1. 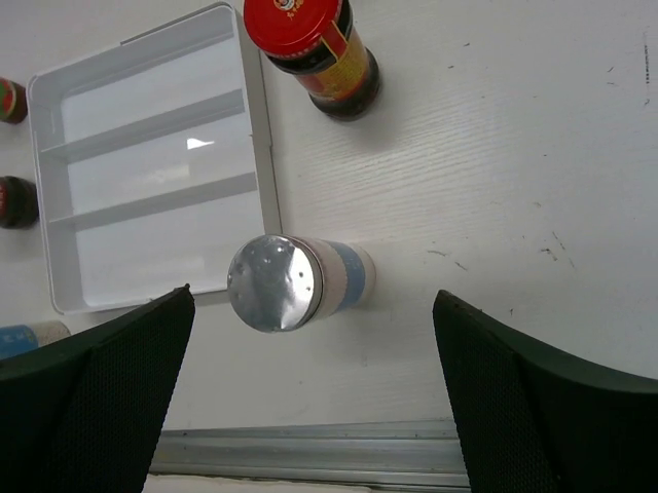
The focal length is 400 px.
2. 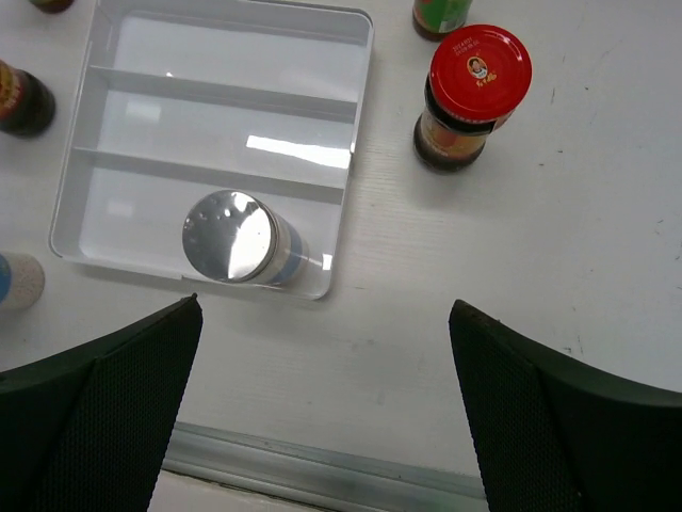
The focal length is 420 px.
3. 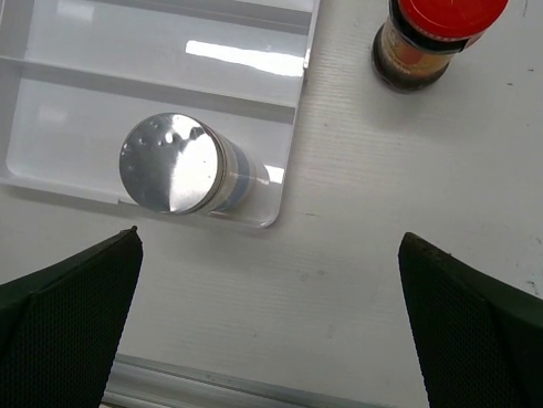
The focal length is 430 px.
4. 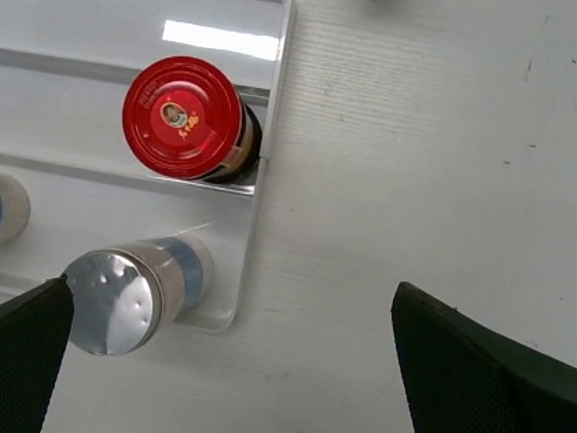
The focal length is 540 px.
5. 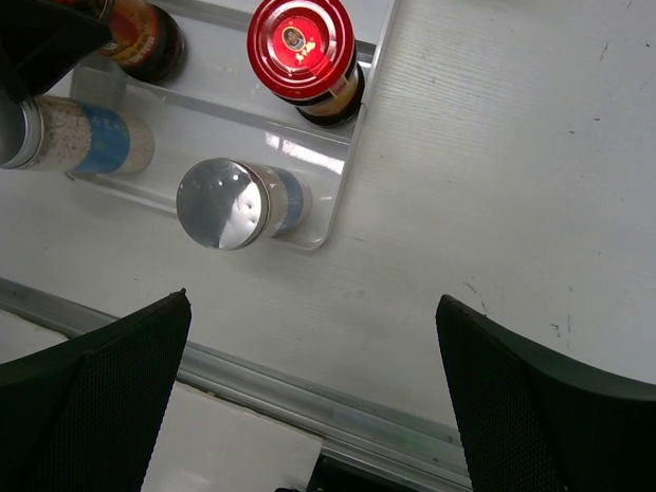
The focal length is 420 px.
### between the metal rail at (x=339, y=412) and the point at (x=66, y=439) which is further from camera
the metal rail at (x=339, y=412)

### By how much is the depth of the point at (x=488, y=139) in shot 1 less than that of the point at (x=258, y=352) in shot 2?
68 mm

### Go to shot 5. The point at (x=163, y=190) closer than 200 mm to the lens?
no

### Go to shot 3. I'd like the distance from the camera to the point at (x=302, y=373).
385 mm

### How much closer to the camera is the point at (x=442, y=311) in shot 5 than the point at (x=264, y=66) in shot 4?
279 mm

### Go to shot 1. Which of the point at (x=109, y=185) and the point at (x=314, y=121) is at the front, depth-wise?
the point at (x=314, y=121)

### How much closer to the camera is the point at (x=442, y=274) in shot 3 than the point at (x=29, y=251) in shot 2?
321 mm

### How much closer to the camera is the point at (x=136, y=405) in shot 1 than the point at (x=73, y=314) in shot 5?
355 mm

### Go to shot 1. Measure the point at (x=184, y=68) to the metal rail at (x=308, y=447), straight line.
408 mm

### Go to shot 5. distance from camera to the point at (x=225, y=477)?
451 mm

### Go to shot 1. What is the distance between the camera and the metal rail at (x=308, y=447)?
382 mm

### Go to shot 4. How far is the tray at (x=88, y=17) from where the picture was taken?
427 mm

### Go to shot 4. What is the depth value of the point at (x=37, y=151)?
433 mm

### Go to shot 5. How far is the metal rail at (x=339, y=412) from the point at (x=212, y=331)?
158 mm

